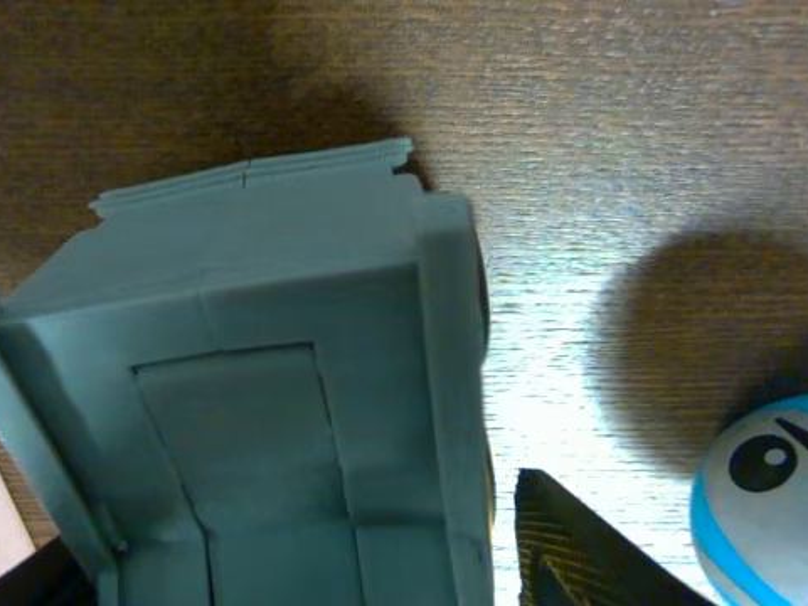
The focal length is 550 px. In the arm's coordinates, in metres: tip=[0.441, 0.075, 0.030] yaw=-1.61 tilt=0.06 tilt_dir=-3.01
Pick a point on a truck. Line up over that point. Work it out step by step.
Truck: at (281, 571)
Where the gripper would land: (325, 373)
Gap right in the picture ≈ -0.006 m
Gap up in the picture ≈ 0.010 m (as if seen from straight overhead; perspective puts the point's pixel below the landing spot)
Picture right, in the arm's axes = (cos(yaw), sin(yaw)) = (cos(-1.61), sin(-1.61)) = (-0.039, -0.999)
Picture up, in the arm's axes = (-sin(yaw), cos(yaw)) = (0.999, -0.039)
Move = gap right × picture right + gap up × picture up = -0.006 × (-0.039, -0.999) + 0.010 × (0.999, -0.039) = (0.010, 0.006) m
Target = tip + move = (0.441, 0.075) + (0.010, 0.006) = (0.451, 0.081) m
Distance to move = √(0.010² + 0.006²) = 0.012 m
Lined up already (within 0.02 m)? 0.012 < 0.02, so yes
